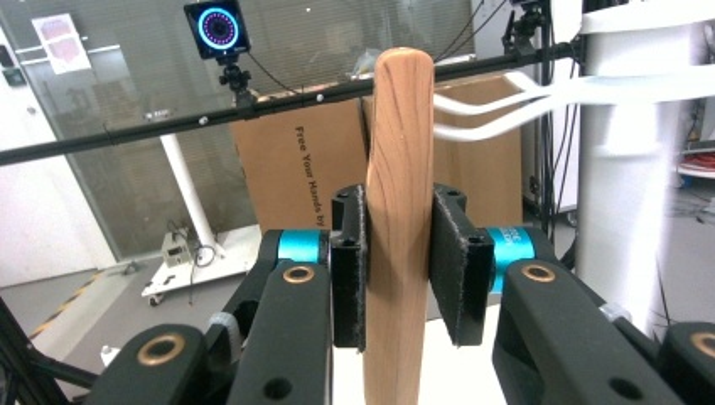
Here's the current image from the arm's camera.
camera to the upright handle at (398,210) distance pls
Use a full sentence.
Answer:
Measured from the camera, the upright handle at (398,210) is 3.8in away.
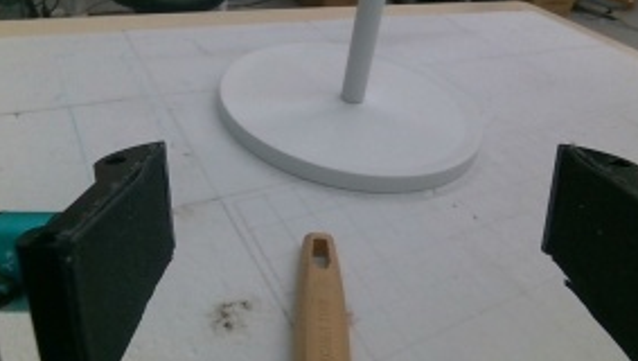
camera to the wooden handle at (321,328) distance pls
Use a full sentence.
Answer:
Measured from the camera, the wooden handle at (321,328) is 8.3in away.
